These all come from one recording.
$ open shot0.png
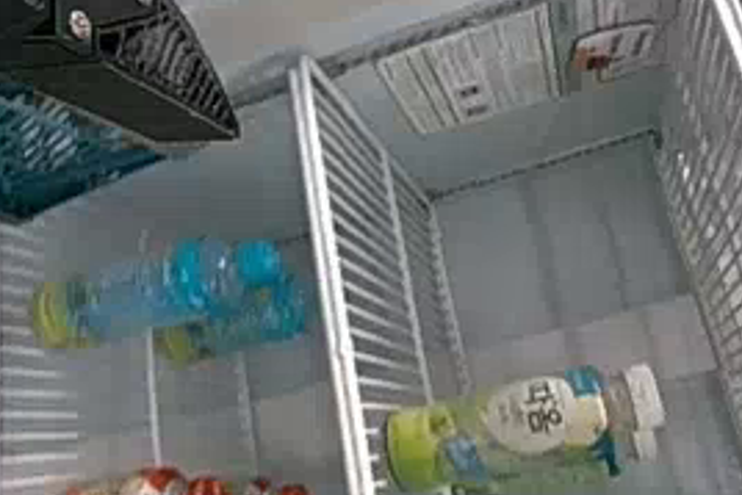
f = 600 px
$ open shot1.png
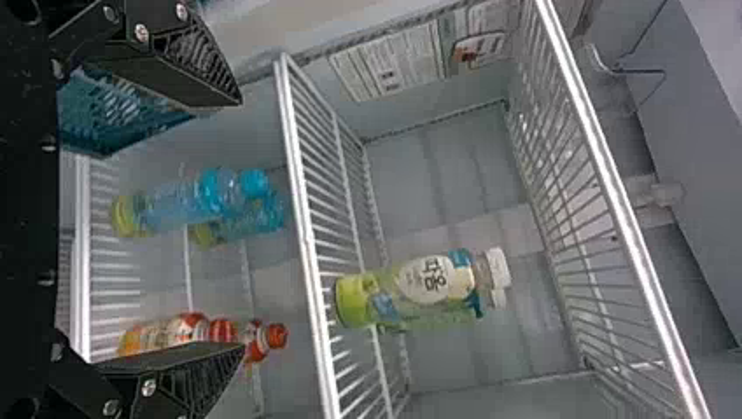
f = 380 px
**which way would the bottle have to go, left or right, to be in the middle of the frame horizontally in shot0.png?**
right

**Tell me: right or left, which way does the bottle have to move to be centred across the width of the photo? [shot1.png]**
right

